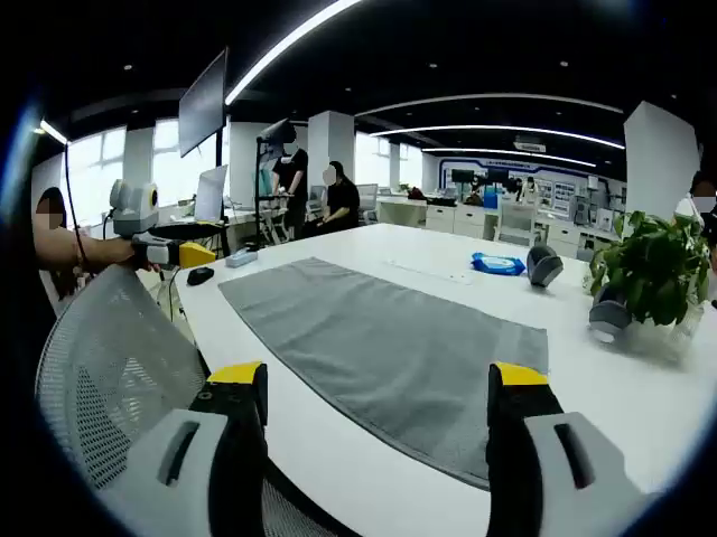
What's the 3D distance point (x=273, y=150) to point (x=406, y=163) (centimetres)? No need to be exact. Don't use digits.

Four hundred eighty-five centimetres

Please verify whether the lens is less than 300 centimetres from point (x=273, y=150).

Yep

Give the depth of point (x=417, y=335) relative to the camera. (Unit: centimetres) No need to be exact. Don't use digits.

Thirty-eight centimetres

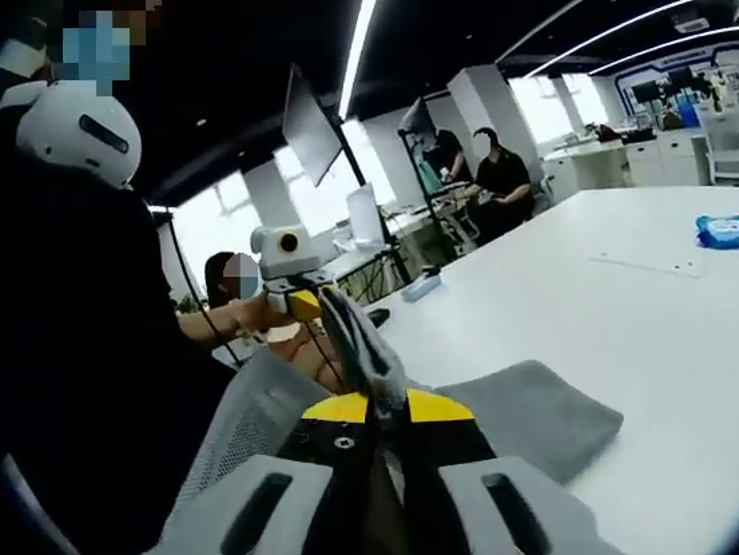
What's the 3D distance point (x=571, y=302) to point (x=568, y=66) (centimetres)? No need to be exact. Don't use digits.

Seven hundred three centimetres

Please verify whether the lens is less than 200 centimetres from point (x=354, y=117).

Nope

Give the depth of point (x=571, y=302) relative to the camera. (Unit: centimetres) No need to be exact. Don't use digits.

Forty-one centimetres

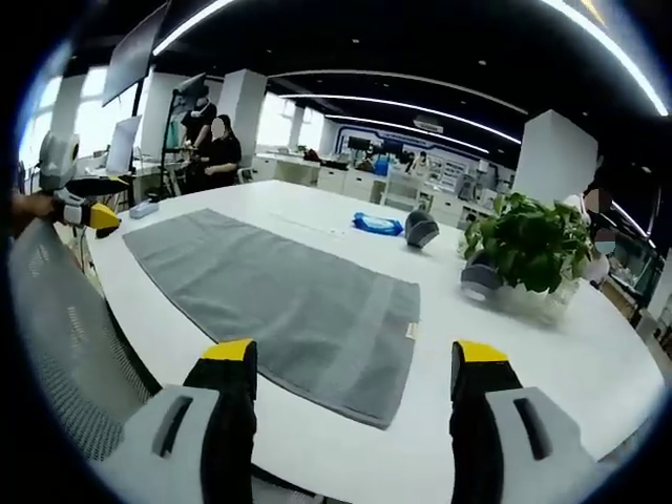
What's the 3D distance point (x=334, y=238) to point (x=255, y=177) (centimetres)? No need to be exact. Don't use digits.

Three hundred twenty-nine centimetres

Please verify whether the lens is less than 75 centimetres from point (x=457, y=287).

Yep

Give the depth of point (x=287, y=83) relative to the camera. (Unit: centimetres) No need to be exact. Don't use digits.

Four hundred thirty-seven centimetres

